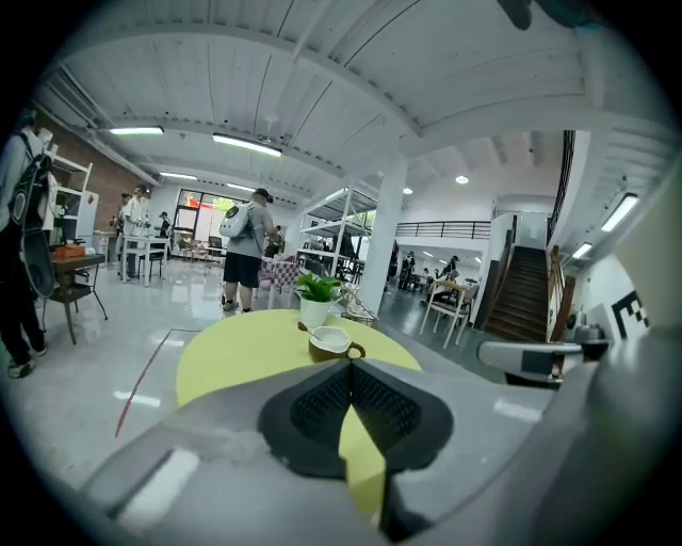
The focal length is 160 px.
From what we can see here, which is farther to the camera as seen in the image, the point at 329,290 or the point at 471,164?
the point at 471,164

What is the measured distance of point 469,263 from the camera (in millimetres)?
5117

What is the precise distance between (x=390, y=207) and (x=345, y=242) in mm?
742

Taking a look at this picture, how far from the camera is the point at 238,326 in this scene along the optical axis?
0.412 m

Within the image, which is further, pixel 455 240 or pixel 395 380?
pixel 455 240

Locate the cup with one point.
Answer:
[329, 342]

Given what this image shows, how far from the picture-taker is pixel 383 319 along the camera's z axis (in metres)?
2.228

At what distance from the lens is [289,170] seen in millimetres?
3246

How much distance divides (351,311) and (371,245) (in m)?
0.925

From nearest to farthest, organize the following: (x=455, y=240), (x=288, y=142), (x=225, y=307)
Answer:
1. (x=225, y=307)
2. (x=288, y=142)
3. (x=455, y=240)

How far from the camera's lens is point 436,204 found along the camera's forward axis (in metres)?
5.608

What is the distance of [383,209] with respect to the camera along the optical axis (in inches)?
76.52

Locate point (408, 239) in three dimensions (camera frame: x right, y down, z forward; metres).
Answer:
(2.691, -1.565, 6.397)

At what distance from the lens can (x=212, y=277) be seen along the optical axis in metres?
3.050

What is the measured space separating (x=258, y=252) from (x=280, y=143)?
219.0 cm

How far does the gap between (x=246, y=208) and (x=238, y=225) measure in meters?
0.219

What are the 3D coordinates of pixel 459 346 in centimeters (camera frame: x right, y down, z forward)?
(137.1, 82.8, 158.8)

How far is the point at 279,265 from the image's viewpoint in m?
1.958
